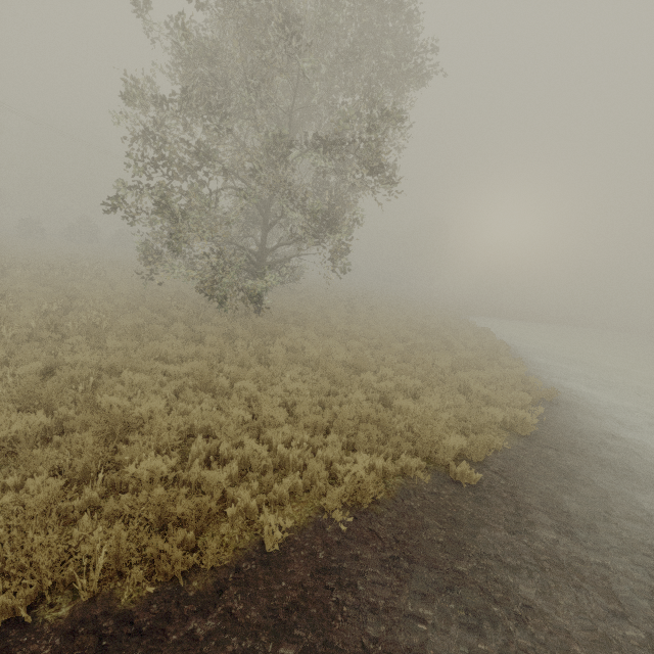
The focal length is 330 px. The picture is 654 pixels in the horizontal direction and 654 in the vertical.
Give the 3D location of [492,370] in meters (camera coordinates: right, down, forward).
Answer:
(7.03, 1.85, 13.92)

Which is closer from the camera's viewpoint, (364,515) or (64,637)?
(64,637)

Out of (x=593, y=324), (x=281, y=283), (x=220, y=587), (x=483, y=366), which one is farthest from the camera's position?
(x=593, y=324)

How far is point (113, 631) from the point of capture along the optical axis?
10.8 feet

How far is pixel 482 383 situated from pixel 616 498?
568 centimetres

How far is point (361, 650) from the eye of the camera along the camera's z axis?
3.51m

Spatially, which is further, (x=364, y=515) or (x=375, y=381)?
(x=375, y=381)

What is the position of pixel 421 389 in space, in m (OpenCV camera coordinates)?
(2.96, 1.97, 10.25)

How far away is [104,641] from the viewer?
3195 millimetres

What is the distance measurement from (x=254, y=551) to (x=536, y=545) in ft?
15.1

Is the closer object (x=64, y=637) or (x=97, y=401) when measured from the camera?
(x=64, y=637)

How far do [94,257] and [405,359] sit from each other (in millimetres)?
26921

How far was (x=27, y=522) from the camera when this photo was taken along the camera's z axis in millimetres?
3791

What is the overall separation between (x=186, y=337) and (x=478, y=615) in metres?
10.8

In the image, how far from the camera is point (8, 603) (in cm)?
319

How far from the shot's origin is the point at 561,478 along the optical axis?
24.6 ft

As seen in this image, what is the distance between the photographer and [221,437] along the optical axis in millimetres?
6293

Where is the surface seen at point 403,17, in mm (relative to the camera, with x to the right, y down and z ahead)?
(3054, -12400, 13117)

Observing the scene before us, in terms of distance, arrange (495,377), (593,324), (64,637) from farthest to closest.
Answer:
(593,324) → (495,377) → (64,637)

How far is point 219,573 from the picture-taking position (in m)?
4.02

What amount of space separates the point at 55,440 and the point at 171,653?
4.09m

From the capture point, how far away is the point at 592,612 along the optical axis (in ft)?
14.5
